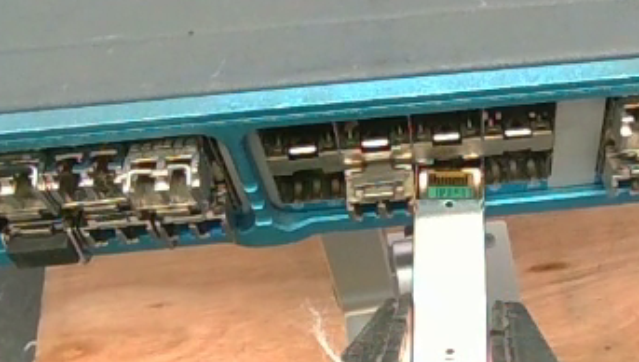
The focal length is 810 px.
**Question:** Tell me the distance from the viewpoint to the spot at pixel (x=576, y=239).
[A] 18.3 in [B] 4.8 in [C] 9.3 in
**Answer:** [A]

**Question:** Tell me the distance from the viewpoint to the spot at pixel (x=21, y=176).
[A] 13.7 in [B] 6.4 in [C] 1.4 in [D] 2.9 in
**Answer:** [B]

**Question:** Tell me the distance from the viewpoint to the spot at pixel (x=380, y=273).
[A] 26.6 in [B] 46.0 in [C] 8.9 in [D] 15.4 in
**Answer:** [D]

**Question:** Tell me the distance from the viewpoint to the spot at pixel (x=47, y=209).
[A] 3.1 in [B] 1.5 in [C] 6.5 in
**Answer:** [C]

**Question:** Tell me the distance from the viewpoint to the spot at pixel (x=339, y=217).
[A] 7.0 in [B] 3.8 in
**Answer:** [A]

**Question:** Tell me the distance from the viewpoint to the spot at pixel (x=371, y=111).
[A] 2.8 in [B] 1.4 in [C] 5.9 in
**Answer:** [C]

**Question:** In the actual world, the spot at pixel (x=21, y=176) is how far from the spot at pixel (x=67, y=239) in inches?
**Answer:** 0.6 in

